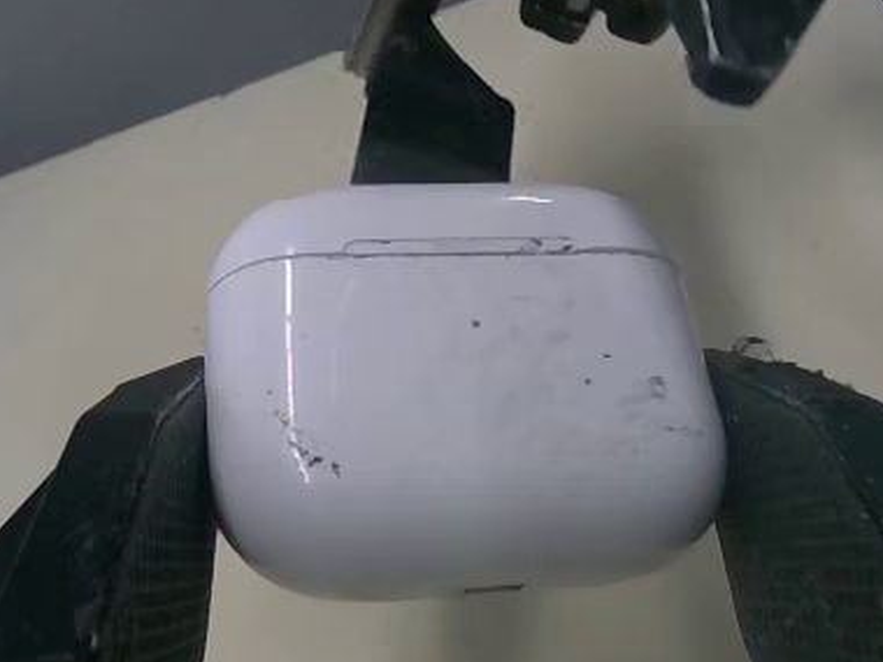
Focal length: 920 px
The case measures two inches across.
The photo places the case at a depth of three inches.
